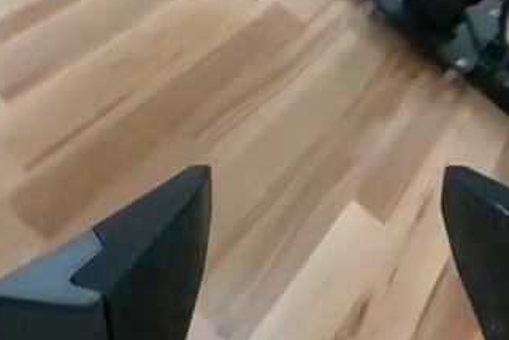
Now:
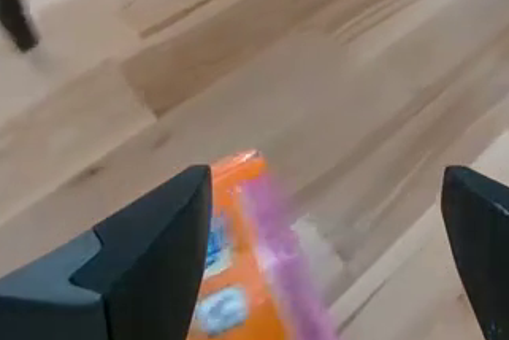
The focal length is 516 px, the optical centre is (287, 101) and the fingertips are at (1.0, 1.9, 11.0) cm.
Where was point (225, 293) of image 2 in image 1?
out of view
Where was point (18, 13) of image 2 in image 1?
out of view
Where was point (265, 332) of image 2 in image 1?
out of view
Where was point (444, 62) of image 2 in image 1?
[295, 150]
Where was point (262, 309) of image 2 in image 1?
out of view
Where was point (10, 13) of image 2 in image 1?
out of view
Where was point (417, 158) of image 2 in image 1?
[280, 236]
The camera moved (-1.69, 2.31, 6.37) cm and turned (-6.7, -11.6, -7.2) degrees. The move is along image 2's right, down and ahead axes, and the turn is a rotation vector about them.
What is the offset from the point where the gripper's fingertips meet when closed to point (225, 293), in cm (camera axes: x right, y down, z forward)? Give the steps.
Same point in image 1: out of view, so can't triangulate
Depth ~ 13.6 cm
Right of the camera = (x - centre x) * depth / focal length = (225 - 287) * 13.6 / 516 = -1.6 cm
Down from the camera = (y - centre y) * depth / focal length = (293 - 101) * 13.6 / 516 = 5.1 cm
Offset = (right, down, depth) - fingertips = (-1.6, 5.1, 13.6) - (1.0, 1.9, 11.0) = (-2.6, 3.2, 2.6) cm
Between the fingers? no
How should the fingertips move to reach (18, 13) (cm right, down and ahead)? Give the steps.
Same point in image 1: out of view, so can't triangulate
Depth ~ 24.7 cm
Right of the camera ~ -13.0 cm
Down from the camera ~ -4.3 cm
Offset = (right, down, depth) - fingertips = (-13.0, -4.3, 24.7) - (1.0, 1.9, 11.0) = (-14.0, -6.2, 13.7) cm
Between the fingers? no
